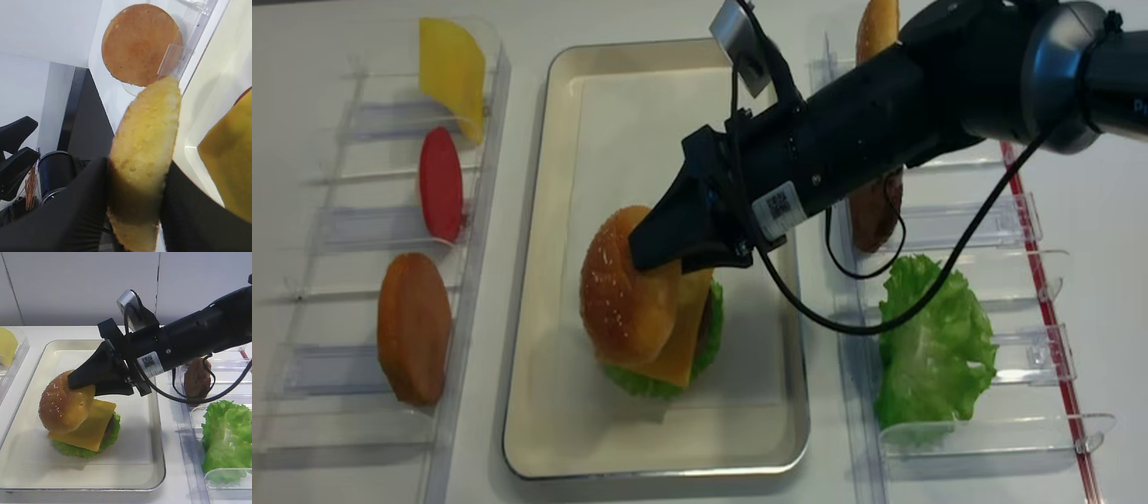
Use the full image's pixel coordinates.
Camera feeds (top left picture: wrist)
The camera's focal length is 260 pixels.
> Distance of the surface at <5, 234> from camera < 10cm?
Yes.
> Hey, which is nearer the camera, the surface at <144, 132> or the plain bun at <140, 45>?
Closer: the surface at <144, 132>
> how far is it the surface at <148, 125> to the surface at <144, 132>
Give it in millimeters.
Roughly 3mm in a straight line.
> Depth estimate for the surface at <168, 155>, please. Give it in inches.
The camera is 4.2in from the surface at <168, 155>.
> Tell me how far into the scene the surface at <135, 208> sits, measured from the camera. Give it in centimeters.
The depth is 10.8cm.
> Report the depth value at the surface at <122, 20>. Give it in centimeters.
Depth: 27.4cm.
